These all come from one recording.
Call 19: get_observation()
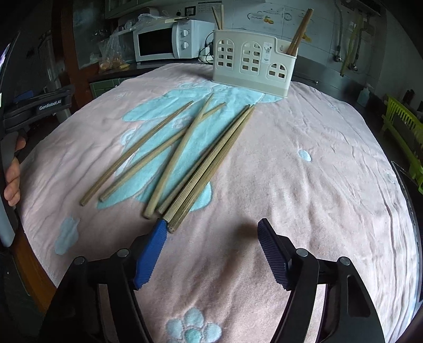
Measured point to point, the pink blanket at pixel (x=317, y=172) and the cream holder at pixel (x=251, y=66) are 27.4 cm apart.
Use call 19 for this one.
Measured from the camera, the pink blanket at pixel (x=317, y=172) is 16.6 cm away.
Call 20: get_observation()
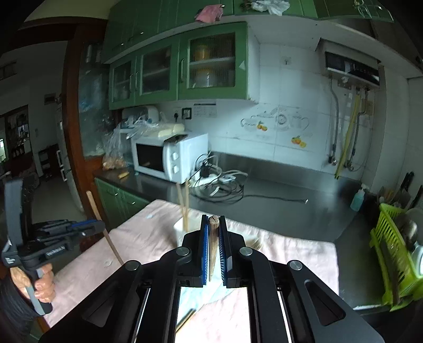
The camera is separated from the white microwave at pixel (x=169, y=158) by 86.0 cm.
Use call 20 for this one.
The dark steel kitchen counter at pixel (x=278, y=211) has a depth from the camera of 69.6 cm.
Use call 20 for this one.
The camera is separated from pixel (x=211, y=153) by 113.3 cm.
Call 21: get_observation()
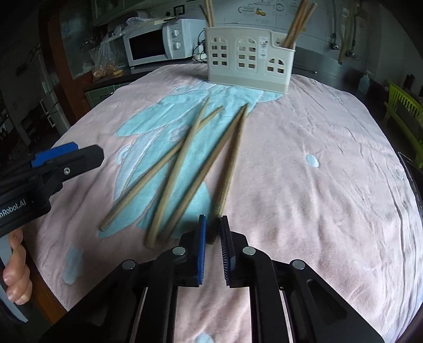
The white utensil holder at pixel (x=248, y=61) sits 26.3 cm from the camera.
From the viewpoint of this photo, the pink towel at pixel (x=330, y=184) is 14.4 cm away.
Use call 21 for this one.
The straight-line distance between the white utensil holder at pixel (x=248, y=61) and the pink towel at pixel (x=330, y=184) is 28.3 cm.
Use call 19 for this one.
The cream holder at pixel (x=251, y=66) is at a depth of 28.9 cm.
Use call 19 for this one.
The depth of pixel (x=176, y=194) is 14.3 cm.
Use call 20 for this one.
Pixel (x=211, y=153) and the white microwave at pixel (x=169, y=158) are 36.4 cm apart.
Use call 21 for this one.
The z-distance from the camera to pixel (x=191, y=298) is 9.3 cm.
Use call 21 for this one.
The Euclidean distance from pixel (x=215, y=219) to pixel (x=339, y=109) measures 37.9 cm.
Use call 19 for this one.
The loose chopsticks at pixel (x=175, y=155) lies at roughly 16.5 cm from the camera.
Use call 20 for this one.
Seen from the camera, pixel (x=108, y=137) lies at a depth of 110.0 cm.
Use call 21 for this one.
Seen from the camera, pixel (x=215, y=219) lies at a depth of 13.2 cm.
